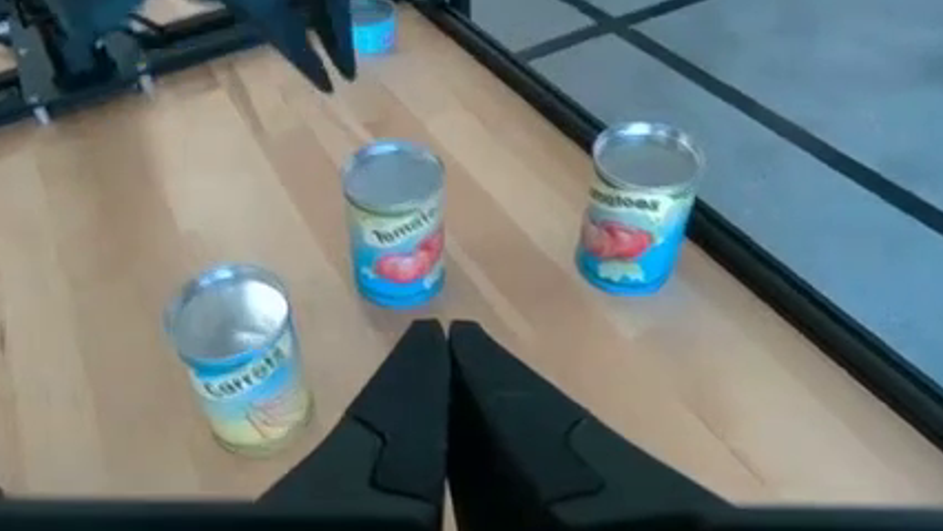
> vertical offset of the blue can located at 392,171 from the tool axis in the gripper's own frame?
The gripper should go 7cm down.
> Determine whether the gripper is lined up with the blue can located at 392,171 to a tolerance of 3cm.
No
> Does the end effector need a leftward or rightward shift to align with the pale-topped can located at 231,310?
Confirmed: left.
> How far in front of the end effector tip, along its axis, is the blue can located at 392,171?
35cm.
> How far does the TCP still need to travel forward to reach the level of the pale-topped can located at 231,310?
25cm.
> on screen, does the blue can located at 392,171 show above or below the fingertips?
The blue can located at 392,171 appears above the fingertips in the frame.
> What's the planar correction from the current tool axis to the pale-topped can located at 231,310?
Move the gripper 9cm left and 12cm down.
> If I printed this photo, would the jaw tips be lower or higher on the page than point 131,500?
The jaw tips are higher in the photo.
